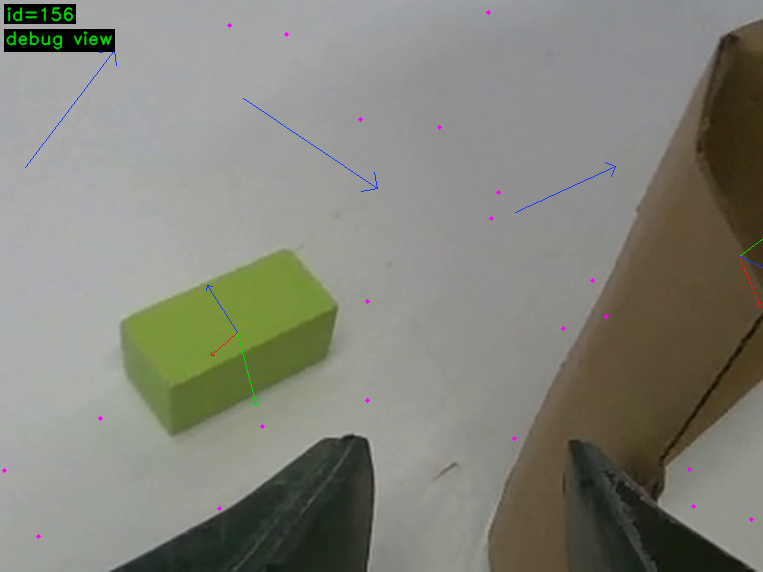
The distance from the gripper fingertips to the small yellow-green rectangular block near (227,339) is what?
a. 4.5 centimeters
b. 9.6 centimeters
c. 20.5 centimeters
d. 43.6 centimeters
b
